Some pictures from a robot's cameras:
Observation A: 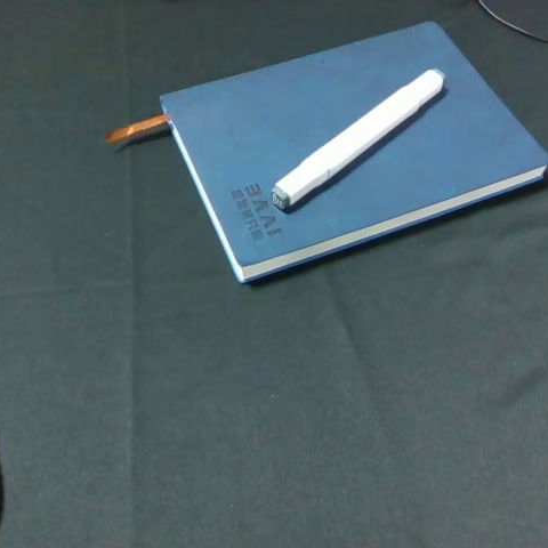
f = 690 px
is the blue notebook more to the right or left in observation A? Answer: Right
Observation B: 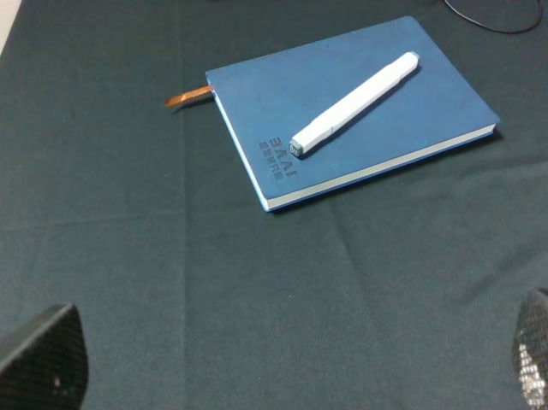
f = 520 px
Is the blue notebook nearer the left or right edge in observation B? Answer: Right
